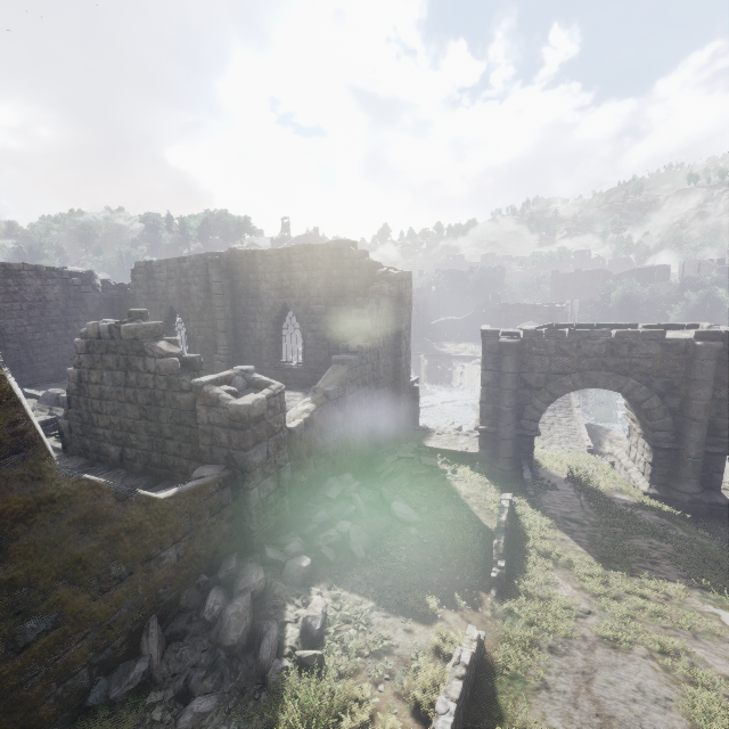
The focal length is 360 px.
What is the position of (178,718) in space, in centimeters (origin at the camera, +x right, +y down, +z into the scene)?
(-259, 492, 507)

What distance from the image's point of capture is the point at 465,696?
192 inches

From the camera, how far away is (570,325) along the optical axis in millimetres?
14398

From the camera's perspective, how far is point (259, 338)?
19.5 meters

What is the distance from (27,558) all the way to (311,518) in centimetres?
592

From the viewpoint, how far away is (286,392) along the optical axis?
17516 millimetres

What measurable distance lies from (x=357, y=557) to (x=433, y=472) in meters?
5.75

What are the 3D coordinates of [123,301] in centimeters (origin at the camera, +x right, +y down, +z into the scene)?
(-1570, -412, 2375)

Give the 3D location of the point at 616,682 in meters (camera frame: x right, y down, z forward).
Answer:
(3.76, 4.75, 5.44)

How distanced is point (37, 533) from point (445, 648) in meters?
6.23

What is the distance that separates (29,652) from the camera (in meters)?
4.56

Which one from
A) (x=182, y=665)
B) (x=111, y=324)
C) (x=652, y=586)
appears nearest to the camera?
(x=182, y=665)

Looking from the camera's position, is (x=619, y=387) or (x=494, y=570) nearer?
(x=494, y=570)

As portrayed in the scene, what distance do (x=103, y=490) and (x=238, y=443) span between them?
250cm

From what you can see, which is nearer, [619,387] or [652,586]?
[652,586]

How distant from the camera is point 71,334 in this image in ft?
71.9

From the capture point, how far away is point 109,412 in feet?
31.9

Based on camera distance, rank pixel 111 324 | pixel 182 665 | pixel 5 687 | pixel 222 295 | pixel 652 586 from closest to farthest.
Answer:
pixel 5 687, pixel 182 665, pixel 652 586, pixel 111 324, pixel 222 295

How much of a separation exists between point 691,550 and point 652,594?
2674 millimetres

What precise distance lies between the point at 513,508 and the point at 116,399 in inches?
444

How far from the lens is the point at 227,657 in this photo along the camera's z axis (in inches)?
226

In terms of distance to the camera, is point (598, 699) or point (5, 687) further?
point (598, 699)

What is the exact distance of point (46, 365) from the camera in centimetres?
2092
